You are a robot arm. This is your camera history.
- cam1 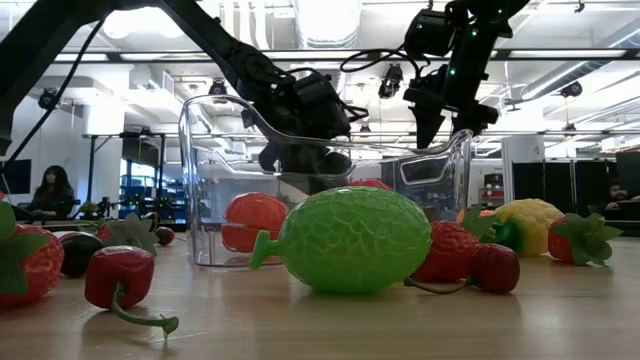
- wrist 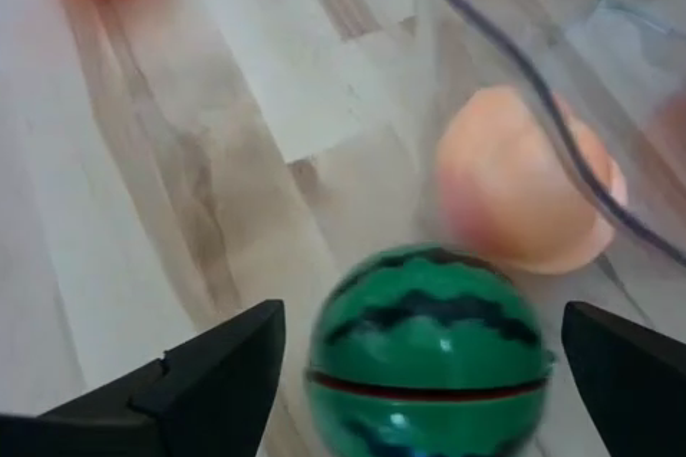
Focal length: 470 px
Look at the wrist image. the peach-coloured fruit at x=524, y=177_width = 38 mm.
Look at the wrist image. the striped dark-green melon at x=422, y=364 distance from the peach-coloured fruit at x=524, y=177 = 61 mm.
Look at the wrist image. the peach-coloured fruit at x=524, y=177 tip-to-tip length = 57 mm.
